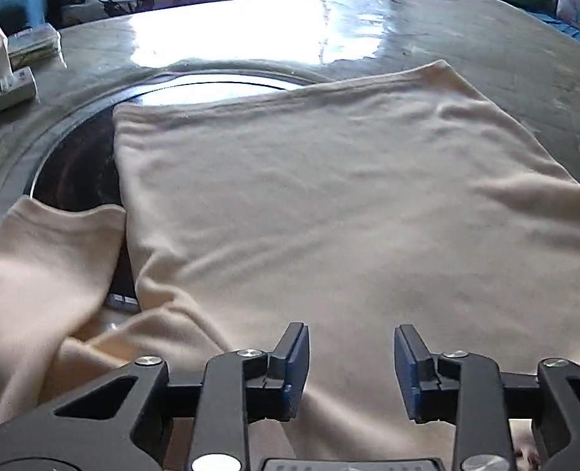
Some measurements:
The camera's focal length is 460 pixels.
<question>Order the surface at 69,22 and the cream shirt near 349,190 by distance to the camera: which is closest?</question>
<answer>The cream shirt near 349,190</answer>
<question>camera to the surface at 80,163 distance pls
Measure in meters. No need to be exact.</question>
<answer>Approx. 0.29 m</answer>
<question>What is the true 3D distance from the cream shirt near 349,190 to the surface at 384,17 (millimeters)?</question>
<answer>Approx. 367 mm</answer>
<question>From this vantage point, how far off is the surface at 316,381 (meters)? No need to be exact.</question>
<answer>Approx. 0.17 m</answer>
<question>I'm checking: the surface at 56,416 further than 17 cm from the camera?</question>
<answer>No</answer>
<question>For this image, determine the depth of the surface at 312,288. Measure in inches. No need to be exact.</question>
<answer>Approx. 8 in</answer>
